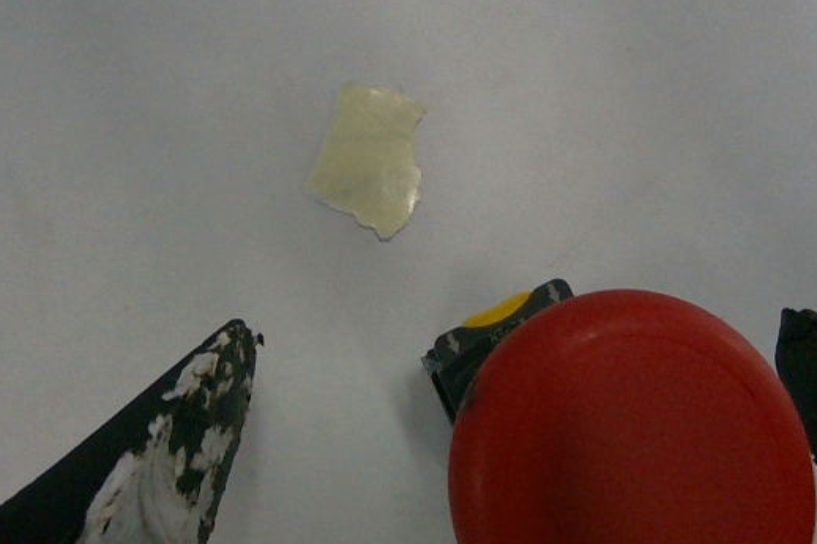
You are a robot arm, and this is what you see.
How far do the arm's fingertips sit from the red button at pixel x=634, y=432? 3.6 cm
